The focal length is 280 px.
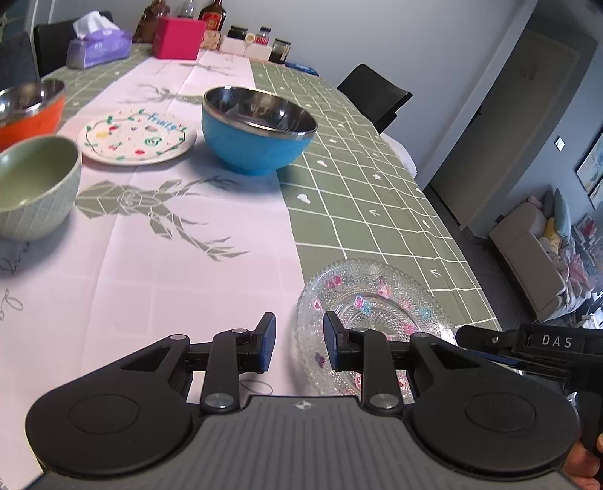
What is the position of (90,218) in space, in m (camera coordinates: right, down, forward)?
(-0.169, -0.027, 0.178)

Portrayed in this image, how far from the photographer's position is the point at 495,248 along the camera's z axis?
7.103 ft

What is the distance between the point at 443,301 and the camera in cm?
27.2

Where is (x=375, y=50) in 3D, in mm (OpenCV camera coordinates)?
(312, -858, 941)

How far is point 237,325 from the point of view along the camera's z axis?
0.174m

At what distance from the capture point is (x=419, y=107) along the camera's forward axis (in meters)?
1.185

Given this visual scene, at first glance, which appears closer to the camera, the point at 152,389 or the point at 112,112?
the point at 152,389

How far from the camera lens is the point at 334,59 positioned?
0.958 m

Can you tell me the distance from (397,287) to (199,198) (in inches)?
7.41

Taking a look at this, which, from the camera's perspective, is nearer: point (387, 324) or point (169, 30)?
point (387, 324)

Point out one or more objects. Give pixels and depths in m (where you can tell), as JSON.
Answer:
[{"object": "empty blue bowl", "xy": [258, 136], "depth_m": 0.233}, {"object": "fruit-printed plate", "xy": [136, 139], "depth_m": 0.260}, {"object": "orange bowl", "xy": [28, 111]}, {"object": "empty green bowl", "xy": [36, 187]}]

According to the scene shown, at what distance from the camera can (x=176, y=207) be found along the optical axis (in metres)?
0.220

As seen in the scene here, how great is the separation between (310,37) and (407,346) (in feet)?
3.843

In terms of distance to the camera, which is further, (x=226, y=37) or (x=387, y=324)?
(x=226, y=37)

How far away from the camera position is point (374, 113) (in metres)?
0.668

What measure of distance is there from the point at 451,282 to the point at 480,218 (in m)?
2.336

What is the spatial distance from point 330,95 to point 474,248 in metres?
2.053

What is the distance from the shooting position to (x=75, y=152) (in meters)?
0.150
